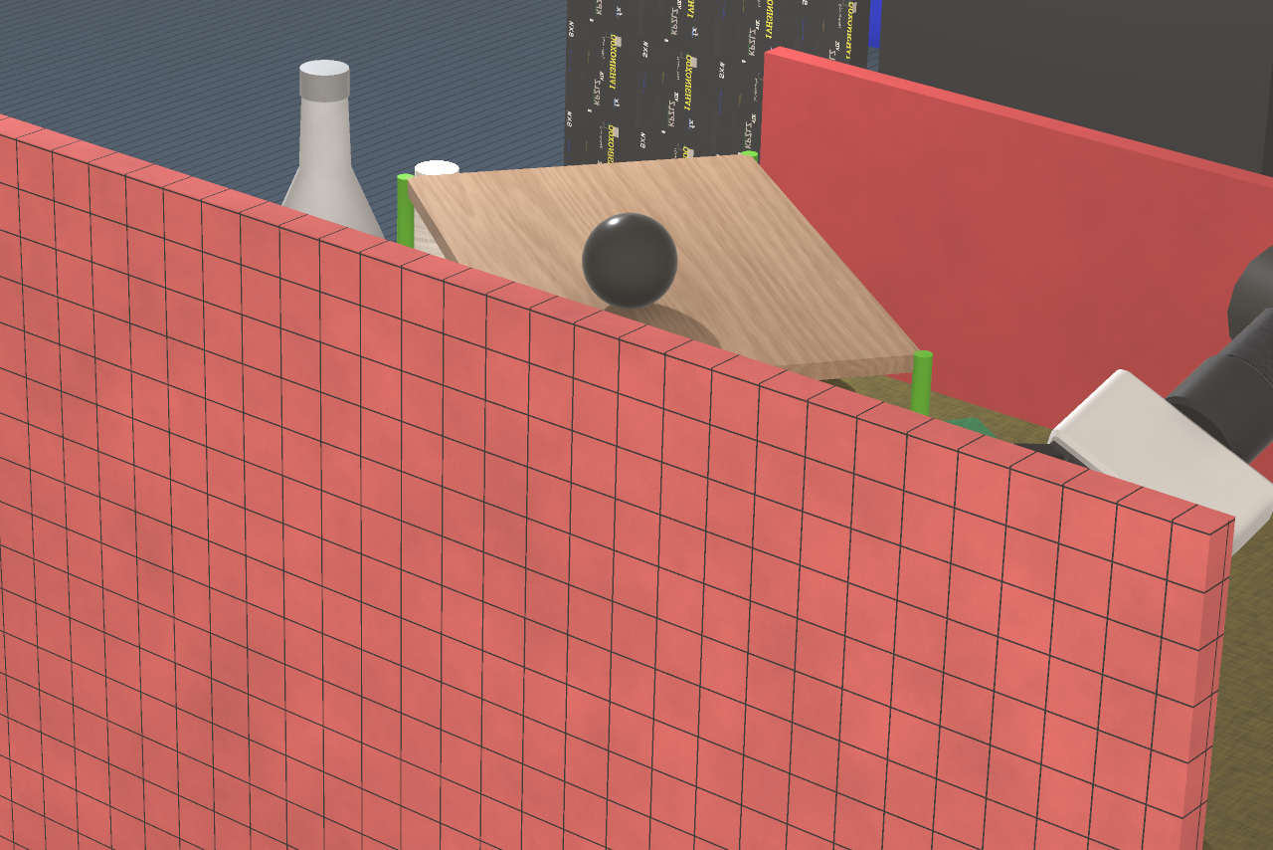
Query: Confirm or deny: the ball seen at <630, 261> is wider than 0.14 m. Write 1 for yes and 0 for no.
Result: 0
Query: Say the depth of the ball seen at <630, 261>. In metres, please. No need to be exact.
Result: 2.2
